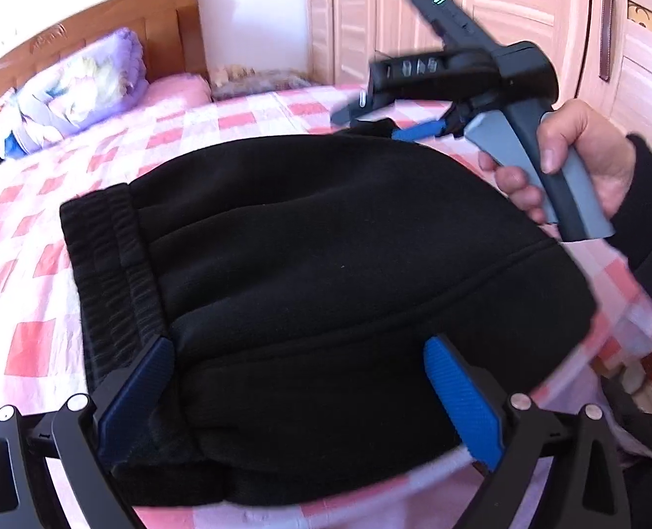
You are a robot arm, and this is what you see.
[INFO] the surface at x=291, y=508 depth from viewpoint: 11.9 cm
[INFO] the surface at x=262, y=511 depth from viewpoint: 11.6 cm
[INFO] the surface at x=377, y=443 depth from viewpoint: 10.5 cm
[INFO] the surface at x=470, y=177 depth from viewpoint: 20.5 cm
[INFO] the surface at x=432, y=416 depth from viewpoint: 11.2 cm
